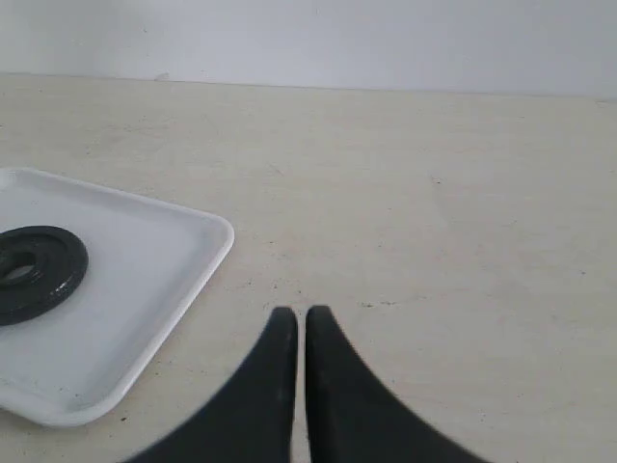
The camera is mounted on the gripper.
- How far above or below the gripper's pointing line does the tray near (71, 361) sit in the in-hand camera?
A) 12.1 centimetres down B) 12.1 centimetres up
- A
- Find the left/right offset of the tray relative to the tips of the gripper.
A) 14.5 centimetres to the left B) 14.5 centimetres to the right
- A
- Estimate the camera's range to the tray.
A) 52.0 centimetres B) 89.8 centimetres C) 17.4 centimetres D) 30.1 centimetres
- D
